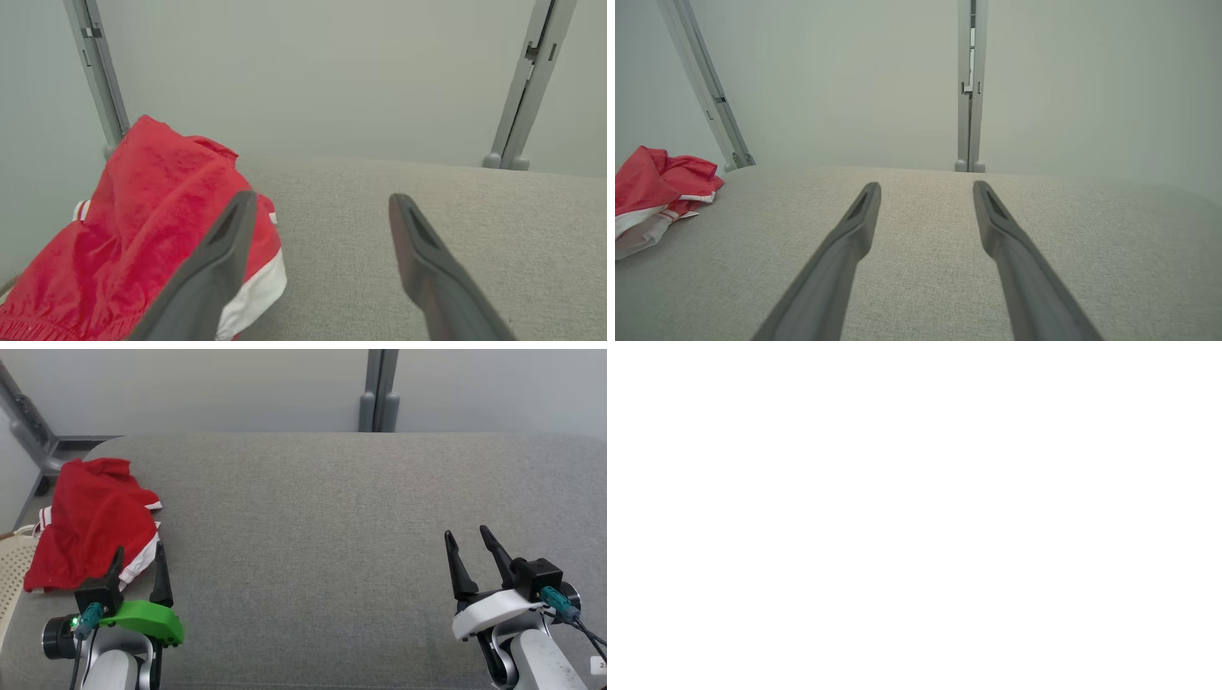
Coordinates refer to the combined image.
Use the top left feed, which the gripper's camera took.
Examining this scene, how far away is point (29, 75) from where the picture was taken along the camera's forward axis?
0.58 m

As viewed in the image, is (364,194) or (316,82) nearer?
(364,194)

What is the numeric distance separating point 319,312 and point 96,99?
29.37 inches

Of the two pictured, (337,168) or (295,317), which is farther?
(337,168)

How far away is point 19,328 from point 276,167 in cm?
31.8

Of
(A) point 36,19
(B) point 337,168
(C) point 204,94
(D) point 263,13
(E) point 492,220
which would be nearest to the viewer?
(E) point 492,220

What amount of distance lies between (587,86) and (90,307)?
3.025ft

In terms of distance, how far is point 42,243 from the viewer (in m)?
0.62

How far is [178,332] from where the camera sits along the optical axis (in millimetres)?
61

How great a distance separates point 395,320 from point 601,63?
757mm

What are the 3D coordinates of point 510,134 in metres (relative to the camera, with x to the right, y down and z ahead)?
(0.486, -0.083, 0.771)

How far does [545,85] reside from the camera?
2.301 ft

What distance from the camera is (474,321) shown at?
6.3cm

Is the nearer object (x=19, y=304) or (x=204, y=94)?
(x=19, y=304)

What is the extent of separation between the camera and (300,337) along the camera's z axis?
0.24 m

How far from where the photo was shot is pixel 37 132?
609 millimetres

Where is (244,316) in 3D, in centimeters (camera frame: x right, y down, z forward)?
(-3.6, 8.9, 19.7)

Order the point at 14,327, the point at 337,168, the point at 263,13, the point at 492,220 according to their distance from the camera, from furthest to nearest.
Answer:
the point at 263,13 > the point at 337,168 > the point at 492,220 > the point at 14,327

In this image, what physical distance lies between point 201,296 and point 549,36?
2.762ft

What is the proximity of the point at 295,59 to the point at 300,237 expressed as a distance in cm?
53.8

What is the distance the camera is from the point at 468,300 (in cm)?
6.7

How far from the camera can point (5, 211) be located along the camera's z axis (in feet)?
1.81

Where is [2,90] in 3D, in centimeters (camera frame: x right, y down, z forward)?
(-49.2, -13.1, 53.9)
